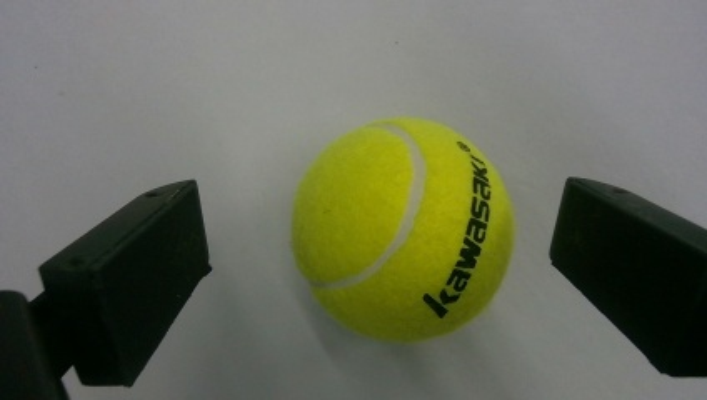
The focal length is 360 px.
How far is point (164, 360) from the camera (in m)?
0.135
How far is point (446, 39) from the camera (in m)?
0.160
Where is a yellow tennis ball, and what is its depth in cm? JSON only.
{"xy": [404, 215], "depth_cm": 8.3}
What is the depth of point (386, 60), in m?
0.157
